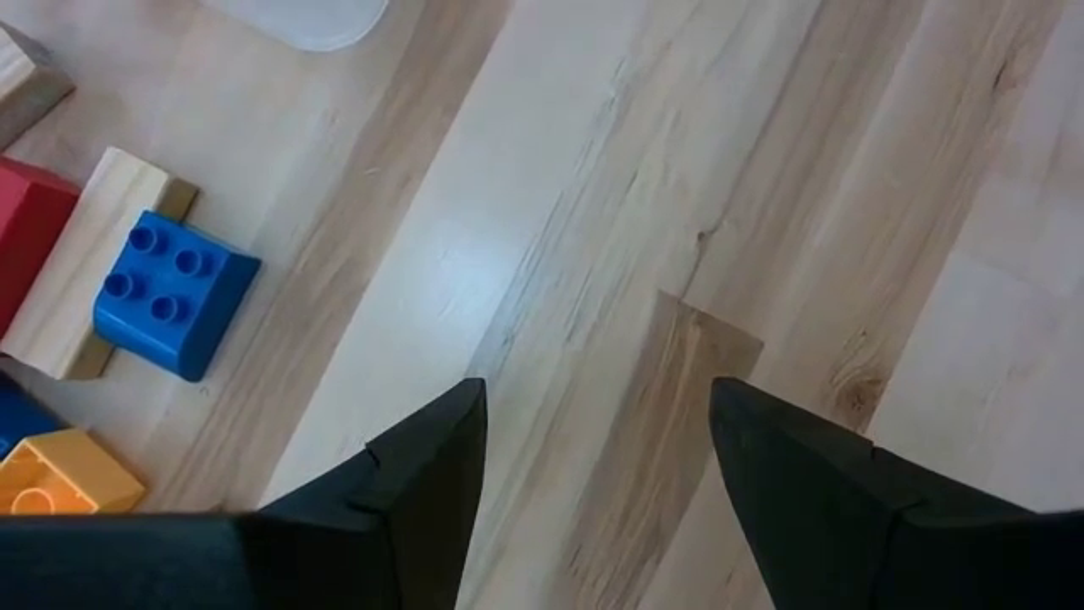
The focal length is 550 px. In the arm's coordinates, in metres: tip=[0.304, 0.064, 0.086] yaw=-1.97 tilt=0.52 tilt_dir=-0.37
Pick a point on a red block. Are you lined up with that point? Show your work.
Red block: at (39, 195)
Going straight down, the gripper lands at: (582, 404)
Error right in the image ≈ -0.167 m
Error up in the image ≈ 0.064 m
Image right, in the arm's axes = (cos(yaw), sin(yaw)) = (cos(-1.97), sin(-1.97)) = (-0.389, -0.921)
Image up, in the arm's axes = (-sin(yaw), cos(yaw)) = (0.921, -0.389)
Move = error right × image right + error up × image up = -0.167 × (-0.389, -0.921) + 0.064 × (0.921, -0.389) = (0.124, 0.129) m
Target = tip + move = (0.304, 0.064) + (0.124, 0.129) = (0.428, 0.193) m
Length of the move = √(0.124² + 0.129²) = 0.179 m
Lined up (within 0.02 m)? 0.179 ≥ 0.02, so no
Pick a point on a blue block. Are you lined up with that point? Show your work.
Blue block: at (178, 280)
Going straight down, the gripper lands at: (582, 404)
Error right in the image ≈ -0.128 m
Error up in the image ≈ 0.039 m
Image right, in the arm's axes = (cos(yaw), sin(yaw)) = (cos(-1.97), sin(-1.97)) = (-0.389, -0.921)
Image up, in the arm's axes = (-sin(yaw), cos(yaw)) = (0.921, -0.389)
Move = error right × image right + error up × image up = -0.128 × (-0.389, -0.921) + 0.039 × (0.921, -0.389) = (0.086, 0.103) m
Target = tip + move = (0.304, 0.064) + (0.086, 0.103) = (0.390, 0.167) m
Length of the move = √(0.086² + 0.103²) = 0.134 m
Lined up (within 0.02 m)? 0.134 ≥ 0.02, so no
